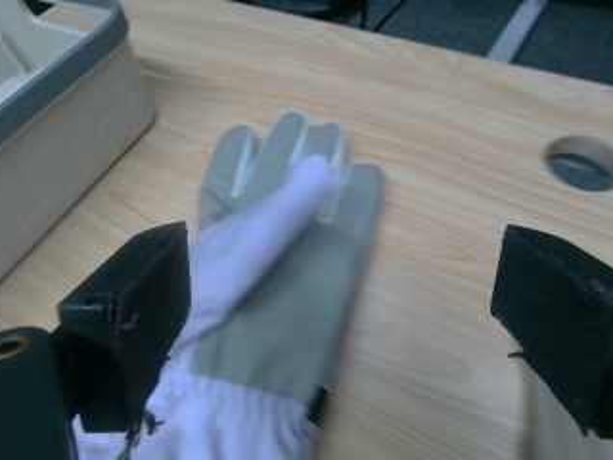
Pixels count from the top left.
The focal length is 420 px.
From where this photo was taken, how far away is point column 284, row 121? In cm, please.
about 28.8 cm
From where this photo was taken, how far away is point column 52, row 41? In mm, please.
about 336 mm
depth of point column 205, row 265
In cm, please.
about 20.7 cm
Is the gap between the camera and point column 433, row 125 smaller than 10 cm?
no
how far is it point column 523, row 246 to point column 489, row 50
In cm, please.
about 142.1 cm
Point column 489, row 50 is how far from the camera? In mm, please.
about 1285 mm
